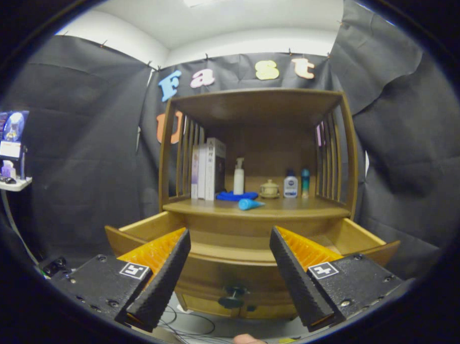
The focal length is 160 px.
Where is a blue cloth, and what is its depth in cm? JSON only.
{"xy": [225, 195], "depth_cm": 61.8}
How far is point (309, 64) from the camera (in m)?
1.080
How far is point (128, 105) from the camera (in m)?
1.052
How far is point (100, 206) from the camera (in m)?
0.804
